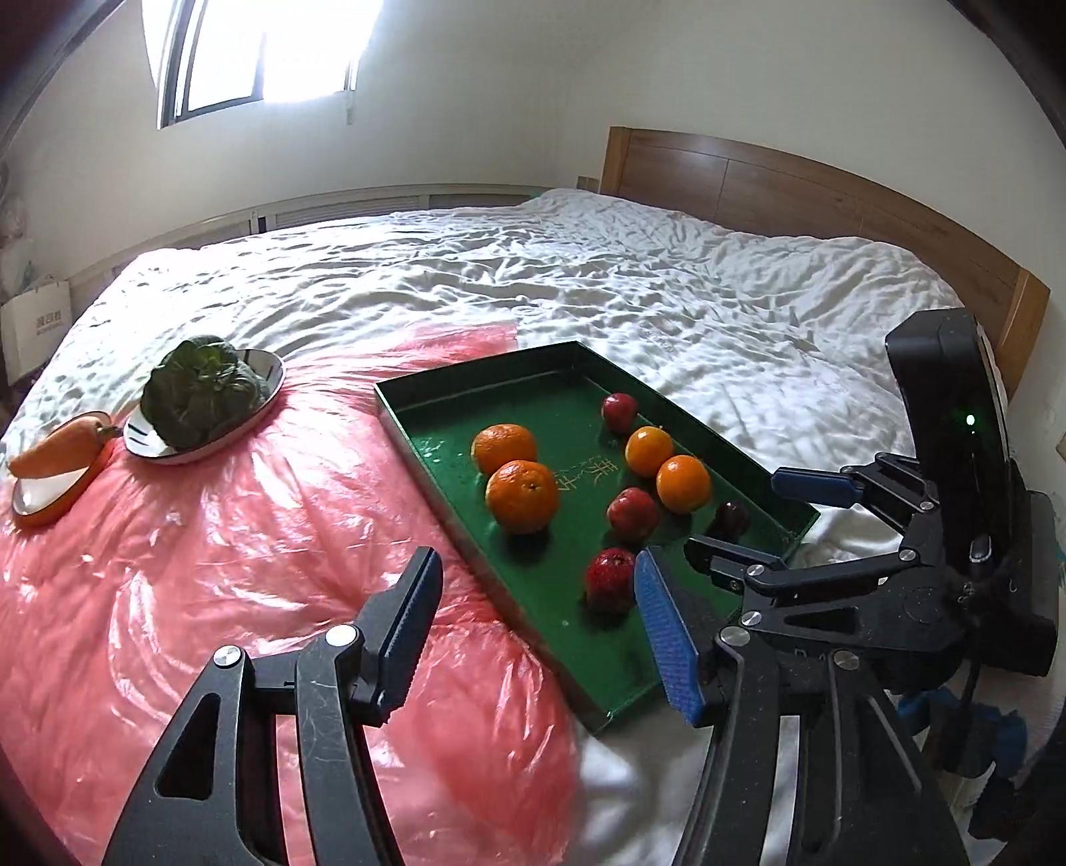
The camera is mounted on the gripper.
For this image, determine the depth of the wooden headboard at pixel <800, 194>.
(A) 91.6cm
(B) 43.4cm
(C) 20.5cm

A

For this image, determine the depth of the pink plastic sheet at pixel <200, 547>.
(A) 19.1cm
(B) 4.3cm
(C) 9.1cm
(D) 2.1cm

A

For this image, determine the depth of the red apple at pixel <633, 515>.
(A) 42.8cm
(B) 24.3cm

B

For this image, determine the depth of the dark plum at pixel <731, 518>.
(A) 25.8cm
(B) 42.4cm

A

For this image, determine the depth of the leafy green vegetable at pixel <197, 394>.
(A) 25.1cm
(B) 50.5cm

A

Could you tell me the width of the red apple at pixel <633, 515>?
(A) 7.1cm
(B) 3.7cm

B

